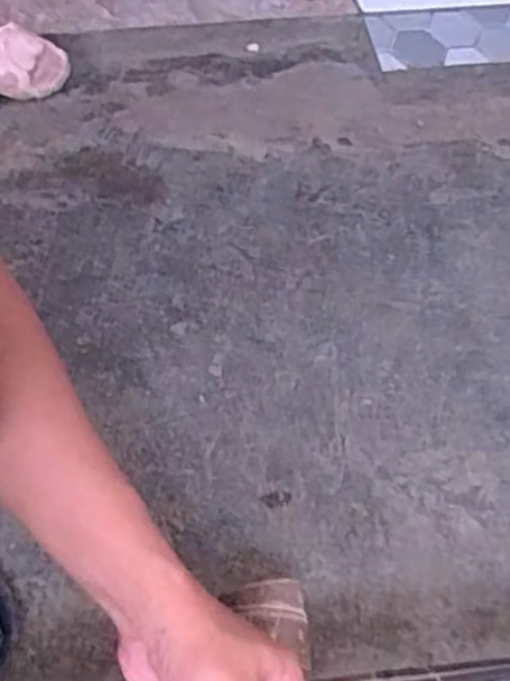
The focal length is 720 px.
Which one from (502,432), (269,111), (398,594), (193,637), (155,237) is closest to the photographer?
(193,637)

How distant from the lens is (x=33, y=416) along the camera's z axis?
1.297 ft

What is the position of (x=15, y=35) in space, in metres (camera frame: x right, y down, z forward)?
(-0.329, -0.418, 0.964)

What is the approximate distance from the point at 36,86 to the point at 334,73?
438 mm

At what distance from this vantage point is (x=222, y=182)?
3.057 ft

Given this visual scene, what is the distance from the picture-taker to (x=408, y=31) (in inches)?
43.89

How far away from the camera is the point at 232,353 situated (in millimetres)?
777

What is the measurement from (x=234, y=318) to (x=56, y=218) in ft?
0.841

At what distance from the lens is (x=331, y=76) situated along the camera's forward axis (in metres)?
1.080

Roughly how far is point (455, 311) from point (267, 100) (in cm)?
42.4

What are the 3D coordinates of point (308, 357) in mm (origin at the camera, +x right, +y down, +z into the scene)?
(58, 18, 786)

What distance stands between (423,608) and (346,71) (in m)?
0.781

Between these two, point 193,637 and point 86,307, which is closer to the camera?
point 193,637

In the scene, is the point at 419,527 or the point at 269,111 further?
the point at 269,111

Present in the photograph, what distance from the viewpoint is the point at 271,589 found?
1.842ft

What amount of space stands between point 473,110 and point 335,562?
70.6 centimetres

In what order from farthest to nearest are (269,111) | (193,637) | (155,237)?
(269,111)
(155,237)
(193,637)

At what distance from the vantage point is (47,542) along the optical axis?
40.4 centimetres

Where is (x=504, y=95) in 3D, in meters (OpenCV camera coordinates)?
(0.365, -0.358, 1.067)

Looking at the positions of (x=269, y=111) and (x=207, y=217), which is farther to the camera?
(x=269, y=111)

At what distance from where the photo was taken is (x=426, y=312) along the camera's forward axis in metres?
0.846

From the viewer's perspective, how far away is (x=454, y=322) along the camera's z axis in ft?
2.762

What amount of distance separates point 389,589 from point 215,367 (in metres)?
0.273
